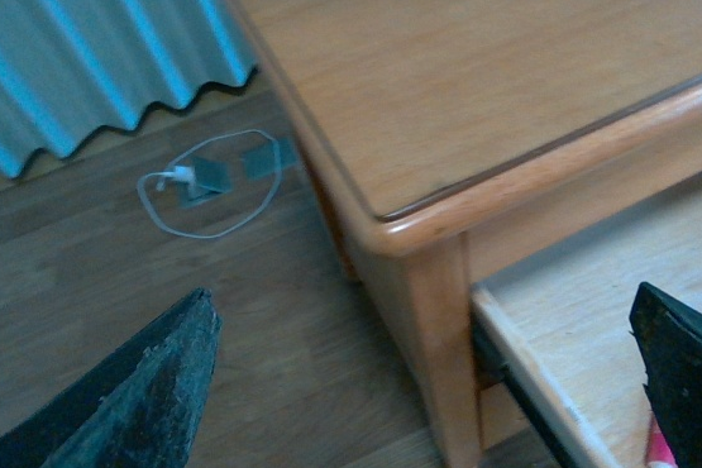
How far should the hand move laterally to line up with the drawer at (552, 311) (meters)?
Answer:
right by 0.139 m
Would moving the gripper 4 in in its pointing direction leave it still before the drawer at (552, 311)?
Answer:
yes
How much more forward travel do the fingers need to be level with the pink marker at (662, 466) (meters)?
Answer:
0.110 m
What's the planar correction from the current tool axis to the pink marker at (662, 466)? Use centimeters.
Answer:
right by 17.4 cm, down by 22.8 cm
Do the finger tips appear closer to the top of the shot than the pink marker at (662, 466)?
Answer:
yes
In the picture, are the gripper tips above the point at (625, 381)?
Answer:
yes
